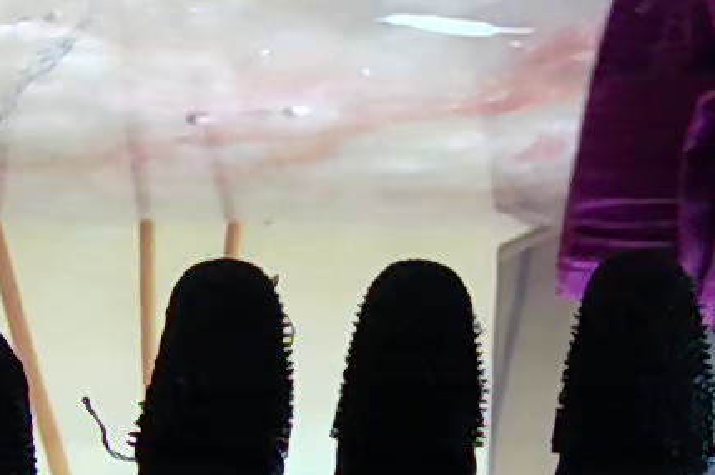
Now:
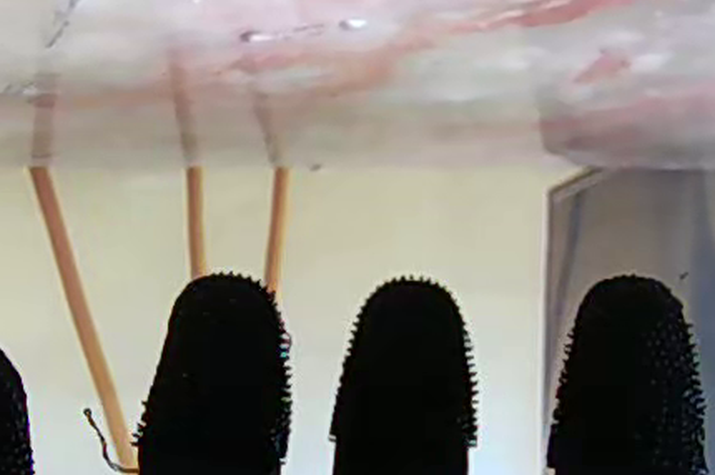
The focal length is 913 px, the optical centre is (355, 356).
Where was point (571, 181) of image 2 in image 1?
[519, 239]
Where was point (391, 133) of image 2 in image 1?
[341, 196]
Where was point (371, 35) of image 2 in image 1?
[315, 120]
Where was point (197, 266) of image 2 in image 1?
[148, 303]
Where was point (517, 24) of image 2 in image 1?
[456, 114]
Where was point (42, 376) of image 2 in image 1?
out of view
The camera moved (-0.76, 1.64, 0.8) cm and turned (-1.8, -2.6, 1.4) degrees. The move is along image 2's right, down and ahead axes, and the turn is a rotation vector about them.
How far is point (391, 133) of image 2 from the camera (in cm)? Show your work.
Match in image 1: (341, 196)
Lens distortion: small
Corrected for the turn = (341, 196) rotated by (1.8, 2.6, -1.4) degrees = (378, 166)
Shift in y = 166 − 133 = 33 px
Pixels from centre = 166 − 356 = -190 px
Depth = (focal length × move down − pixels from centre × move ahead) / shift = (913 × 1.64 − (-190) × 0.8) / 33 = (1497.32 − (-152)) / 33 = 1649.32 / 33 = 50.0 cm
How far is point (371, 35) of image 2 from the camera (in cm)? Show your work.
Match in image 1: (315, 120)
Lens distortion: small
Corrected for the turn = (315, 120) rotated by (1.8, 2.6, -1.4) degrees = (350, 90)
Shift in y = 90 − 35 = 55 px
Pixels from centre = 90 − 356 = -266 px
Depth = (focal length × move down − pixels from centre × move ahead) / shift = (913 × 1.64 − (-266) × 0.8) / 55 = (1497.32 − (-212.8)) / 55 = 1710.12 / 55 = 31.1 cm
